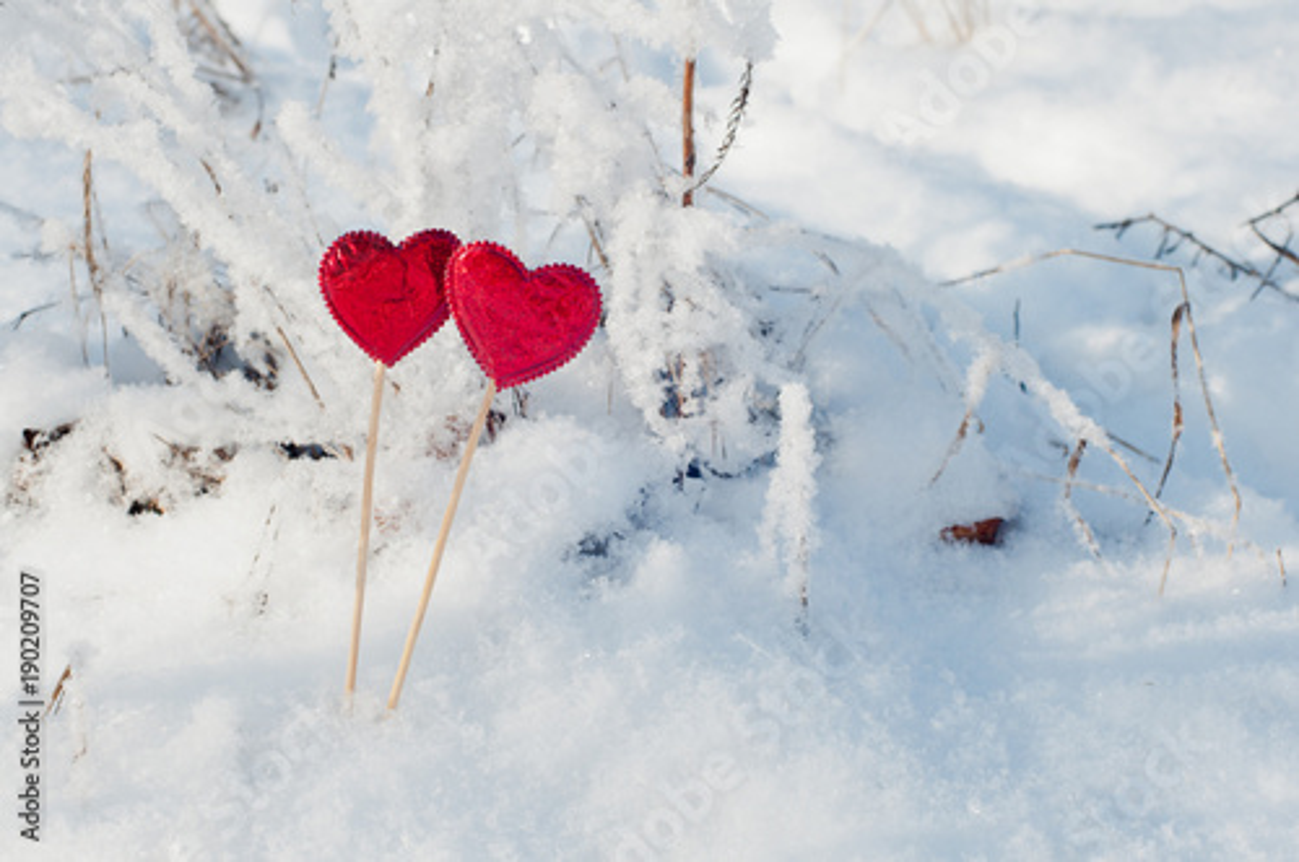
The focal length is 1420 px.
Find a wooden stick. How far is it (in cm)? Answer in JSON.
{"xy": [365, 528], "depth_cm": 48.7}
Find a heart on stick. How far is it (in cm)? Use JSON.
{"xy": [520, 312], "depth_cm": 47.1}
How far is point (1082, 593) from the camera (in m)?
0.58
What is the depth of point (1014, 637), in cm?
56.6
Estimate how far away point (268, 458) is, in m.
0.60
